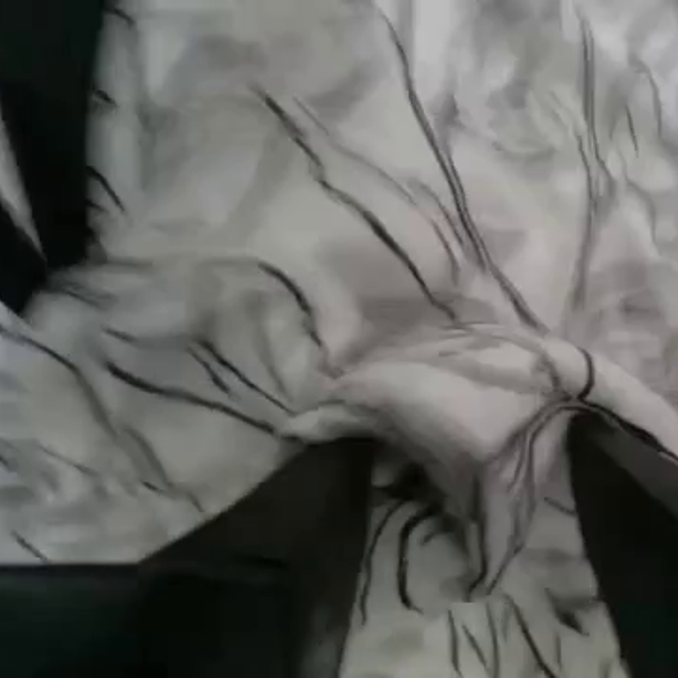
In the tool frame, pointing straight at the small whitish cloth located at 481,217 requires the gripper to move up.
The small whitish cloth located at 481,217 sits 3 inches from the gripper's fingertips.
